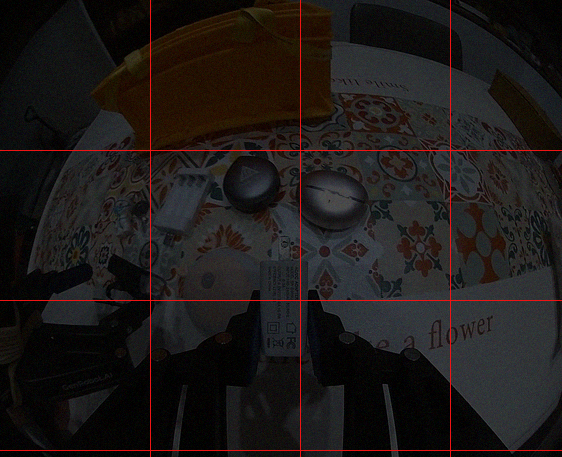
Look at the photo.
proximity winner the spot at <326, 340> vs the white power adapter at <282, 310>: spot at <326, 340>
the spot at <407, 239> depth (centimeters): 18
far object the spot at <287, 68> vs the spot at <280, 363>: spot at <287, 68>
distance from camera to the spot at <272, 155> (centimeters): 24
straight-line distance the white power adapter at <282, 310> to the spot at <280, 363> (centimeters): 9
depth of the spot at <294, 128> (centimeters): 25
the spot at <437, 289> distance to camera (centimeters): 15
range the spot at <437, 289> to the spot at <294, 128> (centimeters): 24
